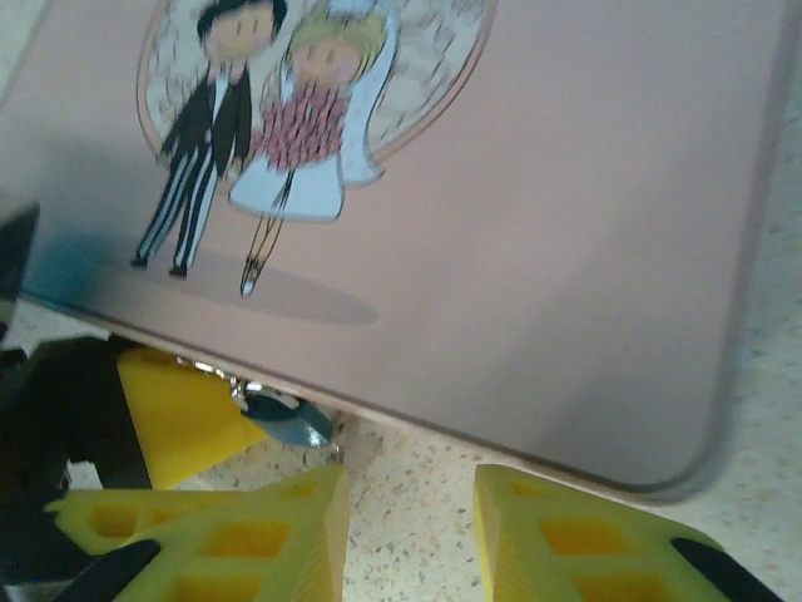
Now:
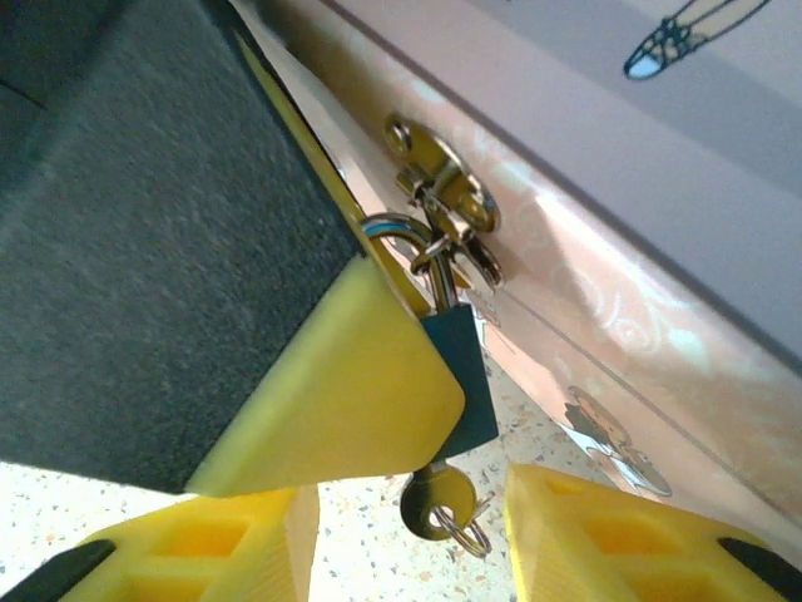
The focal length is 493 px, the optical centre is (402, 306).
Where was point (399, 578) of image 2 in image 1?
out of view
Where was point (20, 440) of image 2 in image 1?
out of view
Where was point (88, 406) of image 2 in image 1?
out of view
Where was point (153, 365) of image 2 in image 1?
out of view
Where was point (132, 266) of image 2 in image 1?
out of view
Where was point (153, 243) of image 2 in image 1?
out of view
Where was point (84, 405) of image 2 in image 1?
out of view
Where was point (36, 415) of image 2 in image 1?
out of view
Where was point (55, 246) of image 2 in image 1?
out of view
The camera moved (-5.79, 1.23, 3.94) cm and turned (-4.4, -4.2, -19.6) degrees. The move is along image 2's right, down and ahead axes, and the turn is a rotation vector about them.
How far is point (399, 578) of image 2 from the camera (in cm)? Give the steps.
In image 1: out of view, so can't triangulate
Depth by eye ~ 15.4 cm
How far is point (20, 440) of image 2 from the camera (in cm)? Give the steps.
In image 1: out of view, so can't triangulate
Depth by eye ~ 5.2 cm
